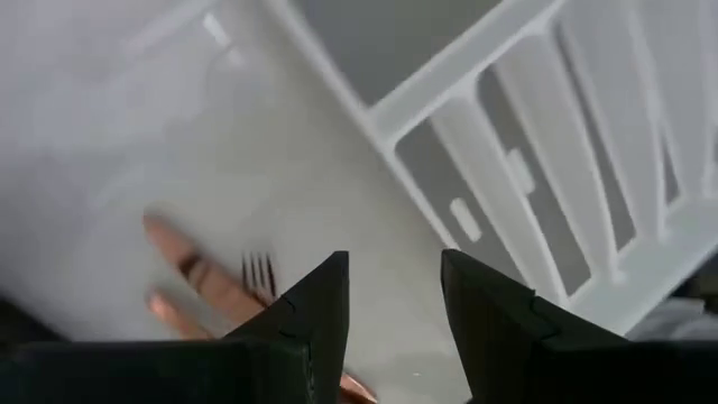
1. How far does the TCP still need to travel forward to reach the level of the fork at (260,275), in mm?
Approximately 122mm.
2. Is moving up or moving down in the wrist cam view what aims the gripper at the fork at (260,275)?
Go down.
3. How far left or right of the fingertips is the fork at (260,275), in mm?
Something like 80mm left.
